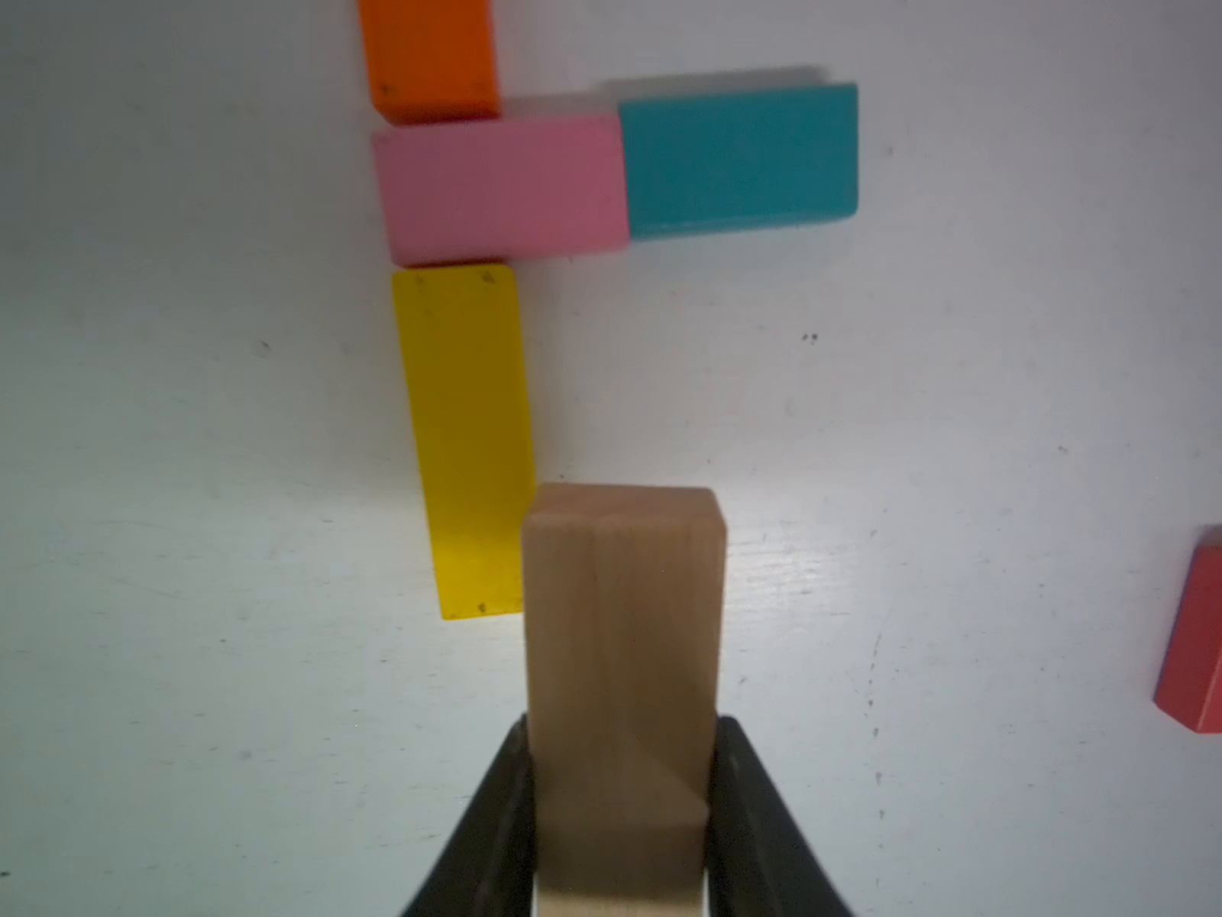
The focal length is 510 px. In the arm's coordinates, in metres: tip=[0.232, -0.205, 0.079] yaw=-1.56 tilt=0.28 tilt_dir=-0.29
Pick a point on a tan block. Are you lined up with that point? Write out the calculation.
Tan block: pixel (622, 636)
Where the gripper would land: (630, 742)
Error right in the image ≈ -0.003 m
Error up in the image ≈ 0.029 m
Image right, in the arm's axes = (cos(yaw), sin(yaw)) = (cos(-1.56), sin(-1.56)) = (0.011, -1.000)
Image up, in the arm's axes = (-sin(yaw), cos(yaw)) = (1.000, 0.011)
Move = error right × image right + error up × image up = -0.003 × (0.011, -1.000) + 0.029 × (1.000, 0.011) = (0.029, 0.003) m
New position = tip + move = (0.232, -0.205) + (0.029, 0.003) = (0.261, -0.202) m
Length of the move = √(0.029² + 0.003²) = 0.029 m
Lined up (within 0.02 m)? 0.029 ≥ 0.02, so no
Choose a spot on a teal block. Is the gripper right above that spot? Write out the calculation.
Teal block: pixel (740, 158)
Where the gripper would land: (630, 742)
Error right in the image ≈ 0.032 m
Error up in the image ≈ 0.109 m
Image right, in the arm's axes = (cos(yaw), sin(yaw)) = (cos(-1.56), sin(-1.56)) = (0.011, -1.000)
Image up, in the arm's axes = (-sin(yaw), cos(yaw)) = (1.000, 0.011)
Move = error right × image right + error up × image up = 0.032 × (0.011, -1.000) + 0.109 × (1.000, 0.011) = (0.109, -0.031) m
New position = tip + move = (0.232, -0.205) + (0.109, -0.031) = (0.341, -0.236) m
Length of the move = √(0.109² + (-0.031)²) = 0.113 m
Lined up (within 0.02 m)? 0.113 ≥ 0.02, so no
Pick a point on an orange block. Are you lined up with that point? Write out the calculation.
Orange block: pixel (431, 59)
Where the gripper would land: (630, 742)
Error right in the image ≈ -0.042 m
Error up in the image ≈ 0.128 m
Image right, in the arm's axes = (cos(yaw), sin(yaw)) = (cos(-1.56), sin(-1.56)) = (0.011, -1.000)
Image up, in the arm's axes = (-sin(yaw), cos(yaw)) = (1.000, 0.011)
Move = error right × image right + error up × image up = -0.042 × (0.011, -1.000) + 0.128 × (1.000, 0.011) = (0.128, 0.043) m
New position = tip + move = (0.232, -0.205) + (0.128, 0.043) = (0.360, -0.162) m
Length of the move = √(0.128² + 0.043²) = 0.135 m
Lined up (within 0.02 m)? 0.135 ≥ 0.02, so no
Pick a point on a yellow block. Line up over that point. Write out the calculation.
Yellow block: pixel (465, 441)
Where the gripper would land: (630, 742)
Error right in the image ≈ -0.040 m
Error up in the image ≈ 0.043 m
Image right, in the arm's axes = (cos(yaw), sin(yaw)) = (cos(-1.56), sin(-1.56)) = (0.011, -1.000)
Image up, in the arm's axes = (-sin(yaw), cos(yaw)) = (1.000, 0.011)
Move = error right × image right + error up × image up = -0.040 × (0.011, -1.000) + 0.043 × (1.000, 0.011) = (0.043, 0.040) m
New position = tip + move = (0.232, -0.205) + (0.043, 0.040) = (0.275, -0.165) m
Length of the move = √(0.043² + 0.040²) = 0.059 m
Already lined up (within 0.02 m)? 0.059 ≥ 0.02, so no
